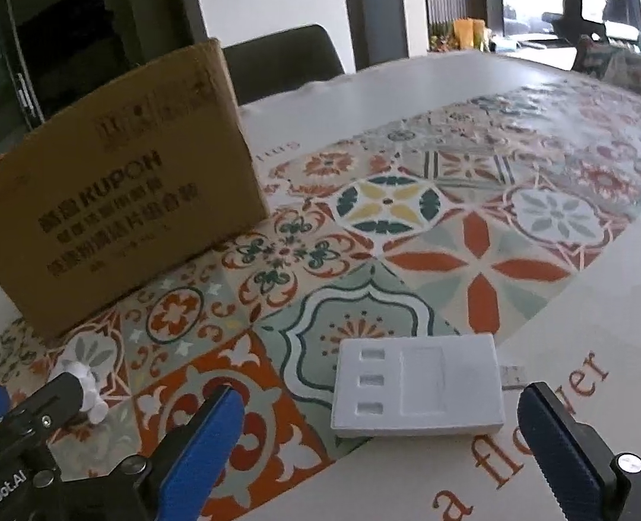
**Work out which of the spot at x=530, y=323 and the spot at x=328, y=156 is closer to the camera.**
spot at x=530, y=323

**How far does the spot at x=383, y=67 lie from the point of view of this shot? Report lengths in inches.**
25.9

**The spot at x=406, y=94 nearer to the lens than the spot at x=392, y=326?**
No

